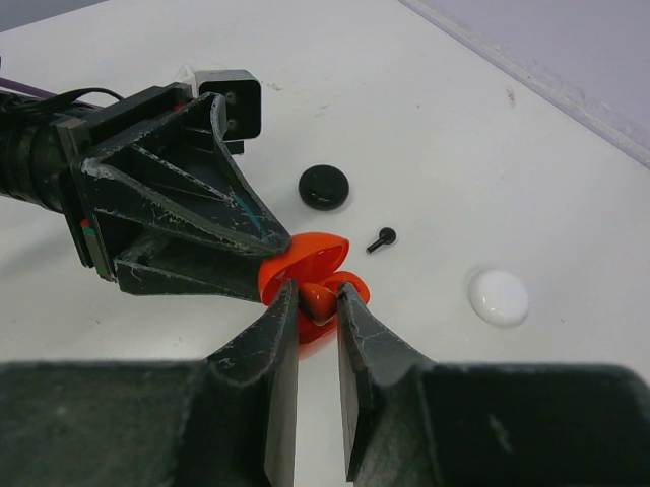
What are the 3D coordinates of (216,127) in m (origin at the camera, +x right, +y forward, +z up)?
(-0.053, 0.194, 0.058)

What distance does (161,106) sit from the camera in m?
0.205

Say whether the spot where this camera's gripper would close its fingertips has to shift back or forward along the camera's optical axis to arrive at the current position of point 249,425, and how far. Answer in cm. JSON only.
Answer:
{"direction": "back", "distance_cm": 9.6}

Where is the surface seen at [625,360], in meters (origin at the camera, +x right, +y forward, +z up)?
(0.253, 0.331, -0.098)

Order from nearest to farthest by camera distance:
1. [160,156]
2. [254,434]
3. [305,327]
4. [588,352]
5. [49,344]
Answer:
[254,434] → [305,327] → [160,156] → [49,344] → [588,352]

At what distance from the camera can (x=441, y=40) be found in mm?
541

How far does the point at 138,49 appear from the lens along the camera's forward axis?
47.9cm

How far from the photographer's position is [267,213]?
0.535 feet

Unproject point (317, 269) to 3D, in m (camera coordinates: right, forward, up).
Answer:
(-0.003, 0.163, -0.010)

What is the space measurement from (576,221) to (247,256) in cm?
38.1

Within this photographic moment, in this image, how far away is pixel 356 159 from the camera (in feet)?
1.376

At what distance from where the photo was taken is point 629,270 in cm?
37.7

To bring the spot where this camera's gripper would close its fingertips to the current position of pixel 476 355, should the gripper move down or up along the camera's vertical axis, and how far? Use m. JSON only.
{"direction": "down", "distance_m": 0.074}

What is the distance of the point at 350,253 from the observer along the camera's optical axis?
36.2 centimetres

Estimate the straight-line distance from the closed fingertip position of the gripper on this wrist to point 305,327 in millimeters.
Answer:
16

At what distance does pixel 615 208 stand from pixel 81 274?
0.523 m

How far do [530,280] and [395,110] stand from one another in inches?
9.48

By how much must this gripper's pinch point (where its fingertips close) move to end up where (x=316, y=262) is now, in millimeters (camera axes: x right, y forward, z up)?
(-2, 11, 10)

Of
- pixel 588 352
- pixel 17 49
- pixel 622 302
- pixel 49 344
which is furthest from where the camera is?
pixel 17 49

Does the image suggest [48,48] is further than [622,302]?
Yes

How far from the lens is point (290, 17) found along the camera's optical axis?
1.766 feet

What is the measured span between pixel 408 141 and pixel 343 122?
0.076 m

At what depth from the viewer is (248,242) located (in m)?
0.149

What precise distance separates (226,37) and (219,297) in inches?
14.15

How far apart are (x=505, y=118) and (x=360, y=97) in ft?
0.577

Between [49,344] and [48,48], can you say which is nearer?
[49,344]

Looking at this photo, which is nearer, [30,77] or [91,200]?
[91,200]
